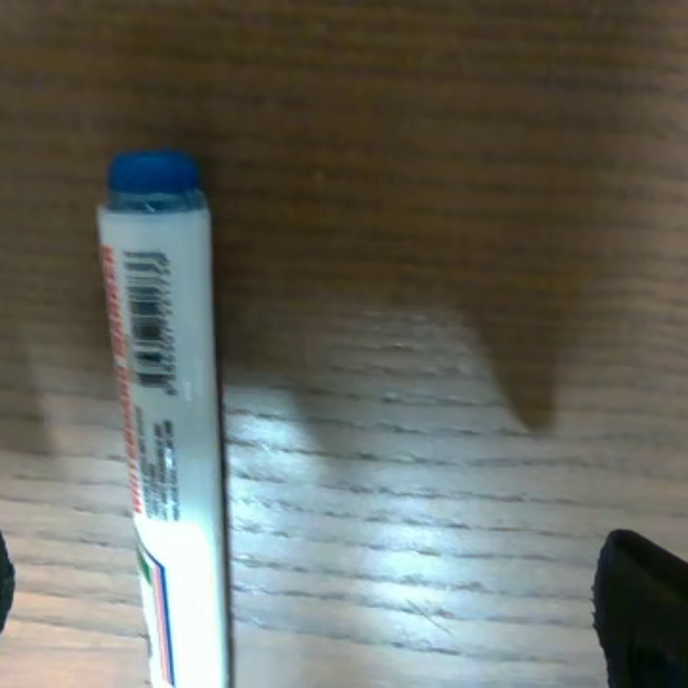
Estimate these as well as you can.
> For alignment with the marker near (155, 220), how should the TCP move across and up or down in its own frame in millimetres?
18 millimeters to the left, 50 millimeters up.
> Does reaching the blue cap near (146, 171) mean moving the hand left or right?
Left.
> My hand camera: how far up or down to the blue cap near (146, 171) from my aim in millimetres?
56 millimeters up.
